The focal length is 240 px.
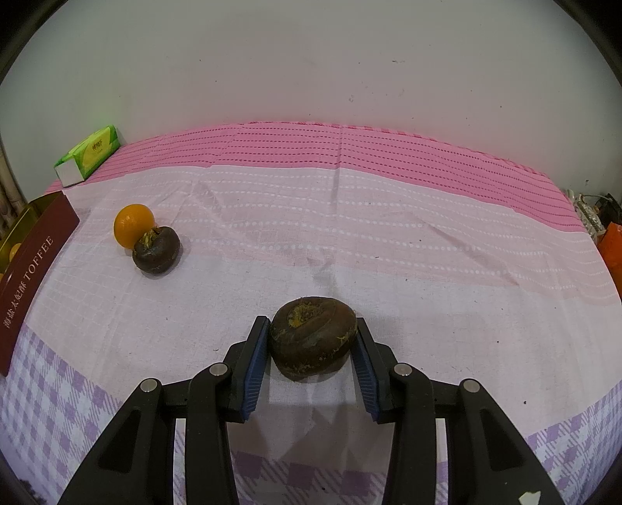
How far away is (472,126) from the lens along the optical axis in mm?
277

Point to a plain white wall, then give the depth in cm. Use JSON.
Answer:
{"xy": [311, 58], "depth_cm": 24.8}

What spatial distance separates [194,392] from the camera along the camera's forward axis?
0.203 ft

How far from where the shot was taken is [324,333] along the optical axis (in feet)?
0.31

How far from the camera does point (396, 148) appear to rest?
0.27 metres

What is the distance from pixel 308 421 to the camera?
94 mm

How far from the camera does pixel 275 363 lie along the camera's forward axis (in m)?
0.11

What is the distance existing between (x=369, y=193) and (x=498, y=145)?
0.33 metres

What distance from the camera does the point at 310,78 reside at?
27.1 cm

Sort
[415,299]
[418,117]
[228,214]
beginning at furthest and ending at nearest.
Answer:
[418,117] → [228,214] → [415,299]

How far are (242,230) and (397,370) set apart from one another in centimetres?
14.3

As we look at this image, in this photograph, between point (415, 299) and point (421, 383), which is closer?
point (421, 383)

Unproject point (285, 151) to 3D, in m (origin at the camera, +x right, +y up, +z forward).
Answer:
(-0.028, 0.133, 0.261)

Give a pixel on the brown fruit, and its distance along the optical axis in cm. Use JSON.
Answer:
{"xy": [313, 338], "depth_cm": 9.4}

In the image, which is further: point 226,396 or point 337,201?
point 337,201

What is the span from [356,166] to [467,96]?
0.25 metres

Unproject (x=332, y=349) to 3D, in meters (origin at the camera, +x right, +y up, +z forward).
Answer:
(0.009, -0.035, 0.093)

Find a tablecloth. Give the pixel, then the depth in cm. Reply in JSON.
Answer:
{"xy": [389, 233], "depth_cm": 17.3}

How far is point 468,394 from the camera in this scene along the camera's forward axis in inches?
2.24

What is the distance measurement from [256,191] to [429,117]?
295 mm
